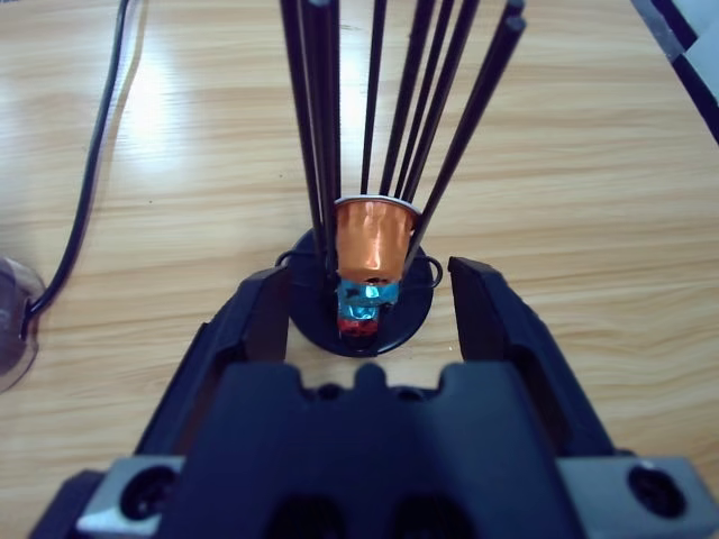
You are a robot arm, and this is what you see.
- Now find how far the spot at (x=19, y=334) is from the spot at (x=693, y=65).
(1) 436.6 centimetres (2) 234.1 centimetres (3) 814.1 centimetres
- (2)
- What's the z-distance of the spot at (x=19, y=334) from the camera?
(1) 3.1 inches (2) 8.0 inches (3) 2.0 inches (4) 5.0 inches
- (2)
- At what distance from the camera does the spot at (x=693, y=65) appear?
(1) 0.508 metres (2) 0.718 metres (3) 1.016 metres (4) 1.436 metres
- (4)
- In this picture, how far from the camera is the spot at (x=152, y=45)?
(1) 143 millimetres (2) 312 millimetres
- (2)
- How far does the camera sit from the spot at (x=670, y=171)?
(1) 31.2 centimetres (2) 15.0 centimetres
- (1)
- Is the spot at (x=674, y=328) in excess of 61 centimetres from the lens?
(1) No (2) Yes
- (1)
